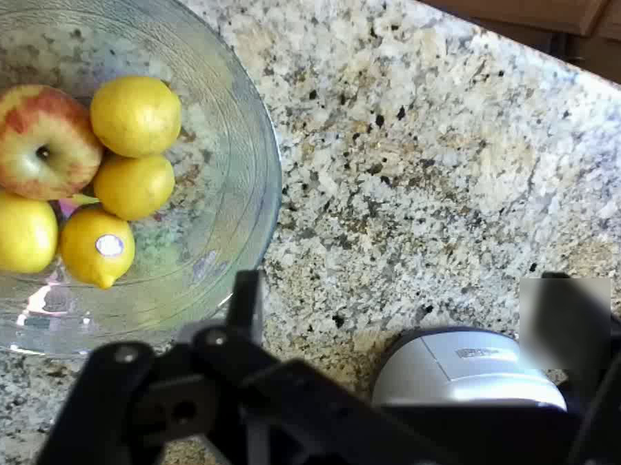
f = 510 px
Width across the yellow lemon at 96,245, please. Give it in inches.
2.3
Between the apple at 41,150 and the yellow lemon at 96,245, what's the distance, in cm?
8.2
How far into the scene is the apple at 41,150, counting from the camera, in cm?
35.9
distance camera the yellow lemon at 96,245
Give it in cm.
40.0
